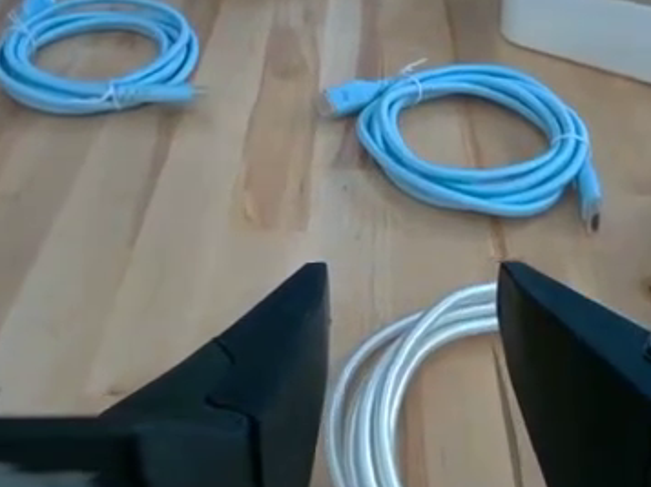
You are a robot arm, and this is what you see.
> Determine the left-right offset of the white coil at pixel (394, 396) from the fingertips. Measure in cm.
0.1 centimetres left
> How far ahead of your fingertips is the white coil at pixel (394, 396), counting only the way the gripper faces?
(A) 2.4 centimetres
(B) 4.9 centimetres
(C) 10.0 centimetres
C
